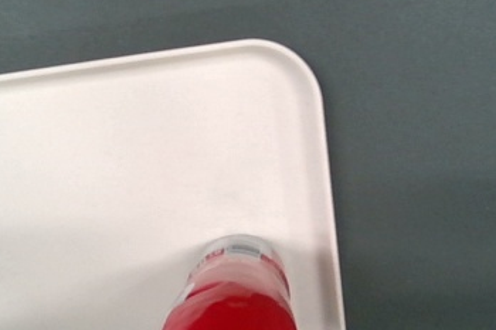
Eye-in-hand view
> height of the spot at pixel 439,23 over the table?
~0.0cm
